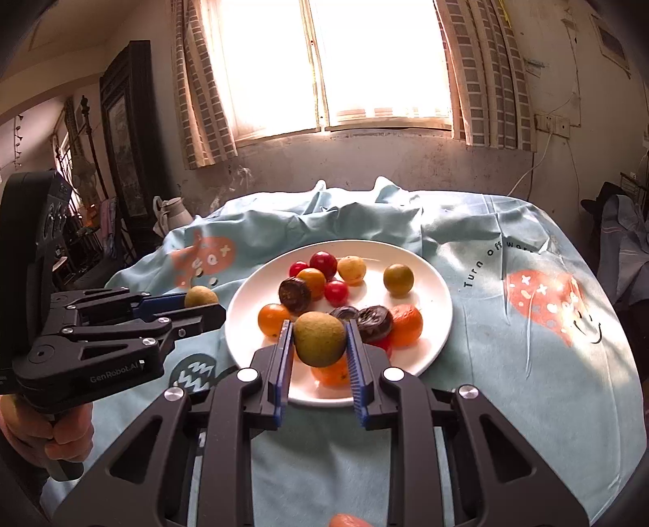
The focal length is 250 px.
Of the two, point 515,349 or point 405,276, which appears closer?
point 515,349

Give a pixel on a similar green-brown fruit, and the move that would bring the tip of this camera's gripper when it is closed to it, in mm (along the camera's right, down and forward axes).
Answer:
(321, 339), offset (-1, -3, -20)

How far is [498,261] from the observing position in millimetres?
292

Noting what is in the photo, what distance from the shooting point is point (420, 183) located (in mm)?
961

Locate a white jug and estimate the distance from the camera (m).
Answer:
(172, 213), 0.932 m

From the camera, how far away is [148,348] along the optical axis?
8.5cm

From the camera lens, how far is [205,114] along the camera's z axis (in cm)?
95.6

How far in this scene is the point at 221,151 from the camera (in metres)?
1.06

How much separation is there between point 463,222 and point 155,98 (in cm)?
177.6

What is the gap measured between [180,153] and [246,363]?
1533 mm

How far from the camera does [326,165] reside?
105.6 cm

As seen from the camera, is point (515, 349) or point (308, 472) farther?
point (515, 349)

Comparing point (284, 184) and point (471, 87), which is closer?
point (471, 87)

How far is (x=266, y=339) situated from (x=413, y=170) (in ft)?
3.08

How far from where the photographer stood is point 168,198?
4.651ft

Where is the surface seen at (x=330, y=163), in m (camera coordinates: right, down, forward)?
(0.039, -0.447, 1.046)

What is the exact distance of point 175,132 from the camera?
118.4 cm

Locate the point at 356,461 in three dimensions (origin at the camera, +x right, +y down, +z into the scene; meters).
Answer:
(0.027, 0.154, 0.148)

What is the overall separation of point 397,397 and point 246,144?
1279 mm
